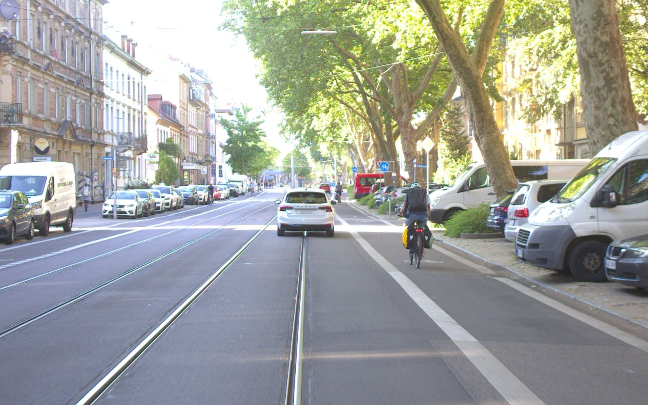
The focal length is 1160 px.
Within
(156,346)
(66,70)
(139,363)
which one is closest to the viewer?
(139,363)

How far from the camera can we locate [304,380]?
355 inches

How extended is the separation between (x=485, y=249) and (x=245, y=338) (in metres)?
16.9

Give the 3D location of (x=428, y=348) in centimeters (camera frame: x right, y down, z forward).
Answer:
(99, 139, 1078)

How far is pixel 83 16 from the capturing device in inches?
2990

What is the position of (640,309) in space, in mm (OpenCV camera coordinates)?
(4097, 1417, 14857)

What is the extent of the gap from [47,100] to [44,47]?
9.62ft

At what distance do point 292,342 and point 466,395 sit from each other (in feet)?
9.63

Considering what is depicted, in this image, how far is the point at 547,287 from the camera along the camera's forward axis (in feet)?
60.9

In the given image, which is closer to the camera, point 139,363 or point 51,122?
point 139,363

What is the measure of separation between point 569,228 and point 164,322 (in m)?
7.88

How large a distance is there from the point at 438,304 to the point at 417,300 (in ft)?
1.35

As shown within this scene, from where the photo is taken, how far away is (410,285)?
1773cm

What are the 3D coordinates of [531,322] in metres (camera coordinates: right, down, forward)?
(2.44, 1.43, 13.42)

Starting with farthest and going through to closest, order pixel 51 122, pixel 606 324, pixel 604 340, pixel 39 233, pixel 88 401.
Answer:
1. pixel 51 122
2. pixel 39 233
3. pixel 606 324
4. pixel 604 340
5. pixel 88 401

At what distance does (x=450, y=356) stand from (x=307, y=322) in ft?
10.2

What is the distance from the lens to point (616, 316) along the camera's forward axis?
47.7ft

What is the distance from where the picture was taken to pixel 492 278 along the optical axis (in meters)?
19.9

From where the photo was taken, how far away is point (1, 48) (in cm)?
5756

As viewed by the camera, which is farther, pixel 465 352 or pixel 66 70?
pixel 66 70

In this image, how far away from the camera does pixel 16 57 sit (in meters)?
58.0

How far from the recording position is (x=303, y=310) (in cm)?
1417
